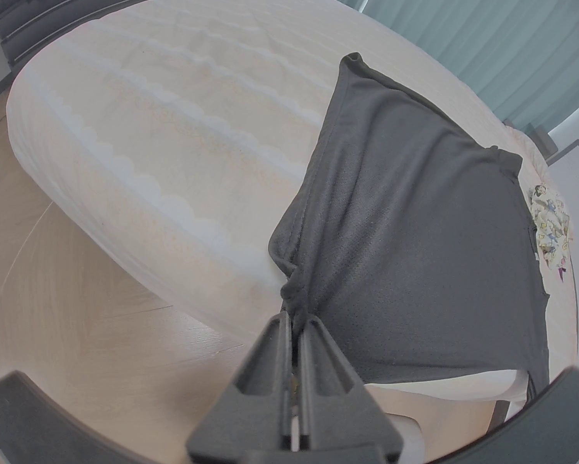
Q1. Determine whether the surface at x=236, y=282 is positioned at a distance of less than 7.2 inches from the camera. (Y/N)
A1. Y.

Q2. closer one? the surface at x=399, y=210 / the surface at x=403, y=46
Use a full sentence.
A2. Of the surface at x=399, y=210 and the surface at x=403, y=46, nearest the camera position is the surface at x=399, y=210.

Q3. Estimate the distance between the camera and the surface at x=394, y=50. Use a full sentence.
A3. The surface at x=394, y=50 appears at a camera distance of 17.3 inches.

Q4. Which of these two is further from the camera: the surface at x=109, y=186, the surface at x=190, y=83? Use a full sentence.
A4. Of the two, the surface at x=109, y=186 and the surface at x=190, y=83, the farther is the surface at x=190, y=83.

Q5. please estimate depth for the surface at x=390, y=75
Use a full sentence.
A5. The surface at x=390, y=75 lies at roughly 12.2 inches from the camera.

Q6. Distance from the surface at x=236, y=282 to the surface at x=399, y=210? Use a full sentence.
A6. The surface at x=399, y=210 and the surface at x=236, y=282 are 5.9 inches apart.

